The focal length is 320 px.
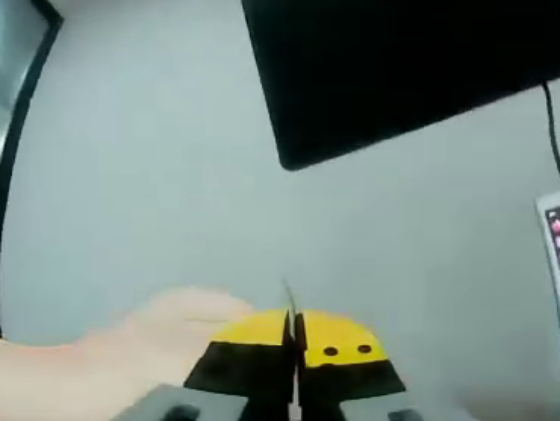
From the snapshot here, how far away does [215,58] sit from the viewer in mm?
880

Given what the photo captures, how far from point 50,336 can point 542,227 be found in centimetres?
142.5

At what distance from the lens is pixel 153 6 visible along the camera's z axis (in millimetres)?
1020

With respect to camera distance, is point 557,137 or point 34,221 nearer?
point 557,137

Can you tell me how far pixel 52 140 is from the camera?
3.117 ft

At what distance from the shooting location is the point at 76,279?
31.77 inches

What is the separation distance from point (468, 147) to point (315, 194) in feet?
1.304

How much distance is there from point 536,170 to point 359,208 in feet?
1.600

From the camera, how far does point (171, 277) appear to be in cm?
75.6

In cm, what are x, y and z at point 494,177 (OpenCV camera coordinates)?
(51.6, -6.2, 64.7)

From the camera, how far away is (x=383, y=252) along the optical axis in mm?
677

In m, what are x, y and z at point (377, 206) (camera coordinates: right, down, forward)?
(0.218, -0.005, 0.697)

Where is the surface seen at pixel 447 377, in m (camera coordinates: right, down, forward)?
(0.370, 0.404, 0.594)

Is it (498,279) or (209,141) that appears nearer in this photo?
(498,279)

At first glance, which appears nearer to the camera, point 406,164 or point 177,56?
point 406,164

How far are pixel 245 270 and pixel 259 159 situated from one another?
0.269 m

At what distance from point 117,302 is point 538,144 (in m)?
1.200

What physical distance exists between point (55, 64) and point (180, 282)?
116.8 centimetres

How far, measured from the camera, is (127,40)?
993mm

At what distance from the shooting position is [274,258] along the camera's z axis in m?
0.721

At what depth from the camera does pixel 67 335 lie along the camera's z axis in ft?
2.540
